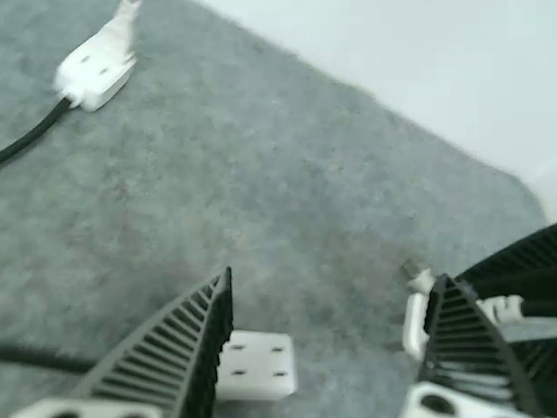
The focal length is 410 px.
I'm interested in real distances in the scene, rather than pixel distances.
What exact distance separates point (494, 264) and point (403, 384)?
0.409 ft

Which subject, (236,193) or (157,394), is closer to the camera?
(157,394)

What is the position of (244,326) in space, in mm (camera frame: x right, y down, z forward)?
(-18, 61, 211)

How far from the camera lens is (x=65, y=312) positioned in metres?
0.166

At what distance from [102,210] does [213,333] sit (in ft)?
0.370

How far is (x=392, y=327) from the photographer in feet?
0.898

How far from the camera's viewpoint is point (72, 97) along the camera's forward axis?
0.201 metres

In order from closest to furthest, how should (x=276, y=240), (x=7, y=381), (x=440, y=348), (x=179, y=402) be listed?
(x=179, y=402)
(x=440, y=348)
(x=7, y=381)
(x=276, y=240)

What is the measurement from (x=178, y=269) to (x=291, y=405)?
89 millimetres

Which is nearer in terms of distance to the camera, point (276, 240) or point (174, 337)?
point (174, 337)

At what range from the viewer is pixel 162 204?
209 mm

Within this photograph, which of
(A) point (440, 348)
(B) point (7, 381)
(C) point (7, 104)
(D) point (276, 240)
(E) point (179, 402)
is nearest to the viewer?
(E) point (179, 402)

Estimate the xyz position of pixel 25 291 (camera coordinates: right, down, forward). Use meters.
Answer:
(-0.101, 0.033, 0.161)

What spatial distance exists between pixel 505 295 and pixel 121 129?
0.195 meters

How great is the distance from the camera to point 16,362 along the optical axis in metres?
0.150

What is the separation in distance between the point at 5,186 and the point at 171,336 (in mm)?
126

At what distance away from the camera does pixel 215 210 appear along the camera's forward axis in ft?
0.742

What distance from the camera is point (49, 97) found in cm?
20.1

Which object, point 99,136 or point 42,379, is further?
point 99,136

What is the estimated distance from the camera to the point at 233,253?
22.2 centimetres

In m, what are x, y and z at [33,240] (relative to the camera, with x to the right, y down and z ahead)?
(-0.102, 0.013, 0.169)

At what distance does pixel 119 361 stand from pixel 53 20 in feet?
0.692

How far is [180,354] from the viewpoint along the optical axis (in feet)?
0.290
